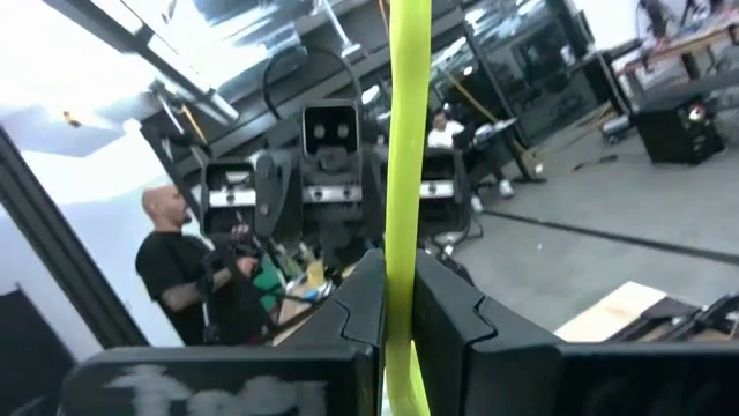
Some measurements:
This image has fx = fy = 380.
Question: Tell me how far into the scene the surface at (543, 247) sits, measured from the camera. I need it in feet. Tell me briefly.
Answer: It's about 9.6 feet away.

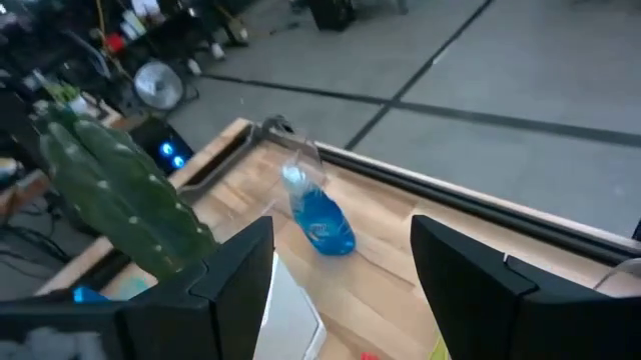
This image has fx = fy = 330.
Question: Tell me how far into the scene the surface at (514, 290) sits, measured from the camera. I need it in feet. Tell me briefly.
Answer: It's about 0.2 feet away.

